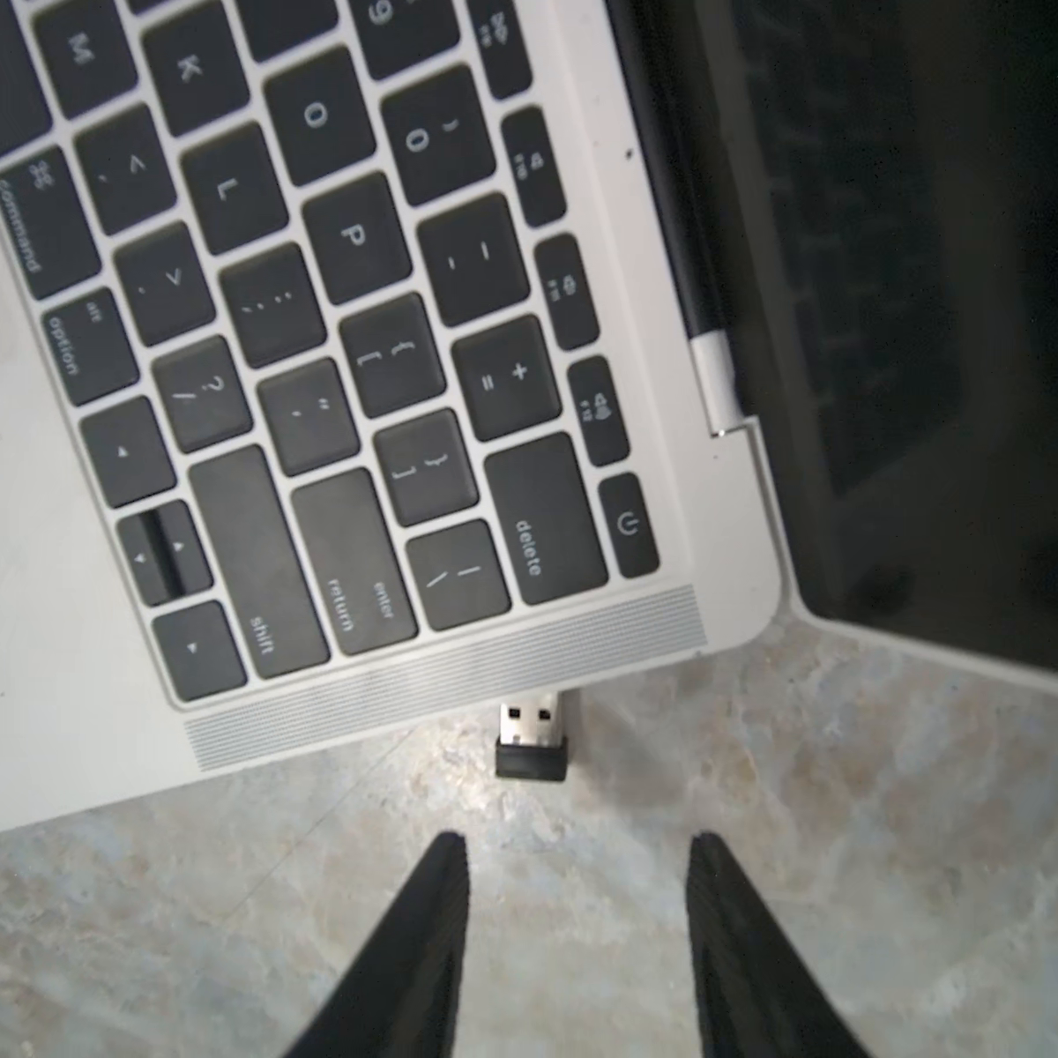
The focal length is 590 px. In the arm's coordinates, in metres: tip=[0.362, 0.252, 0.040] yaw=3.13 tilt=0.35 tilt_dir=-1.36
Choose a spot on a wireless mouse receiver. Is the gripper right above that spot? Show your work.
Wireless mouse receiver: pixel (534, 738)
Where the gripper would land: (598, 771)
Offset right in the image ≈ -0.013 m
Offset up in the image ≈ 0.009 m
Image right, in the arm's axes = (cos(yaw), sin(yaw)) = (cos(3.13), sin(3.13)) = (-1.000, 0.012)
Image up, in the arm's axes = (-sin(yaw), cos(yaw)) = (-0.012, -1.000)
Move = offset right × image right + offset up × image up = -0.013 × (-1.000, 0.012) + 0.009 × (-0.012, -1.000) = (0.013, -0.009) m
Goal = tip + move = (0.362, 0.252) + (0.013, -0.009) = (0.375, 0.243) m
Distance to move = √(0.013² + (-0.009)²) = 0.016 m
Lined up (within 0.02 m)? 0.016 < 0.02, so yes
